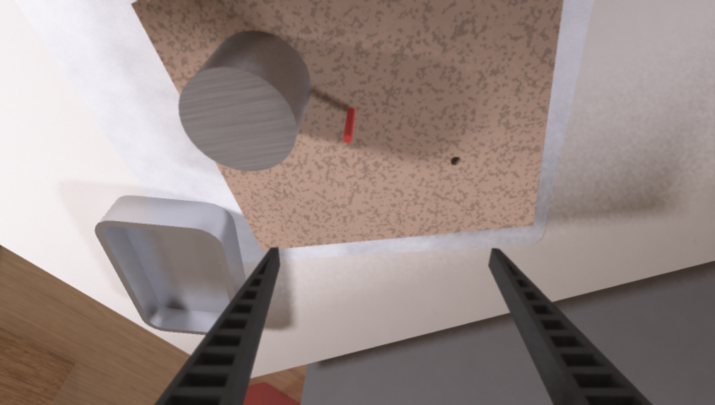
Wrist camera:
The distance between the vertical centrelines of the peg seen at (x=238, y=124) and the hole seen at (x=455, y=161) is 12.4cm.
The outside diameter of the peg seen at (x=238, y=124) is 5.5cm.
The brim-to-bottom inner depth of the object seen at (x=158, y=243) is 2.7cm.
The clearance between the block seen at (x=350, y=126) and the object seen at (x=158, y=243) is 5.9cm.
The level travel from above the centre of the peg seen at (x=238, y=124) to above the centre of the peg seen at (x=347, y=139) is 5.2cm.
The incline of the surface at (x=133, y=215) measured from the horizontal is 90°.
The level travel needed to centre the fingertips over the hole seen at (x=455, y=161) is 4.5cm.
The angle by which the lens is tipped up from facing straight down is 42°.
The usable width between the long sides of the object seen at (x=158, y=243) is 10.4cm.
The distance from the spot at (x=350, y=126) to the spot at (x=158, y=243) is 29.6cm.
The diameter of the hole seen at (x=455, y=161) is 0.6cm.
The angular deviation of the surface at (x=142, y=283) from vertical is 0°.
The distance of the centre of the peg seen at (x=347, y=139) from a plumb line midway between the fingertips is 3.0cm.
